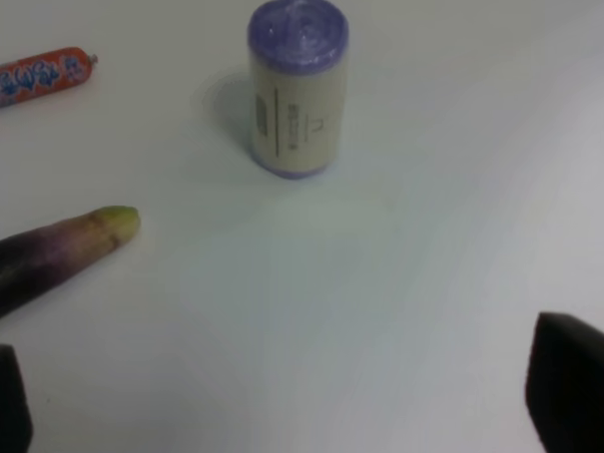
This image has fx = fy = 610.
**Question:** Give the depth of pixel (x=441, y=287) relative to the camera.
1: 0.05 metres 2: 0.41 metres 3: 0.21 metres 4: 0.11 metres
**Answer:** 2

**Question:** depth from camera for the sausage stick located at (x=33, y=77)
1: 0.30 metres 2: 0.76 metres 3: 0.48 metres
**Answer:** 3

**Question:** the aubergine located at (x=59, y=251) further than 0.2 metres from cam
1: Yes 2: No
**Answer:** 1

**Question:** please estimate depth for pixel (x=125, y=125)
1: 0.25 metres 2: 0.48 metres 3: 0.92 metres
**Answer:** 2

